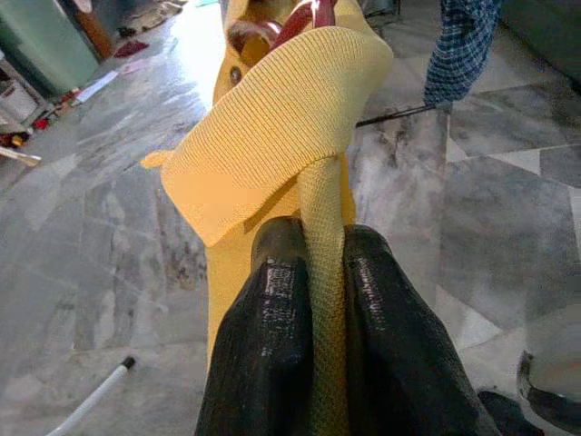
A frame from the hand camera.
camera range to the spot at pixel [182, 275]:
111.8 cm.
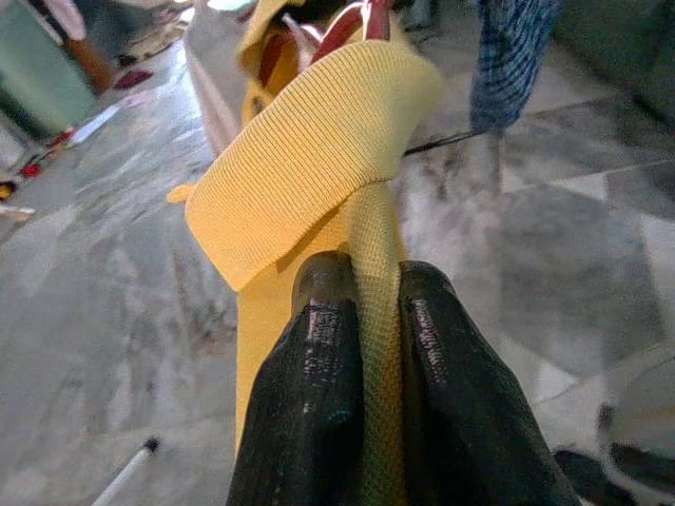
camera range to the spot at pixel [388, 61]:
10.6 cm.
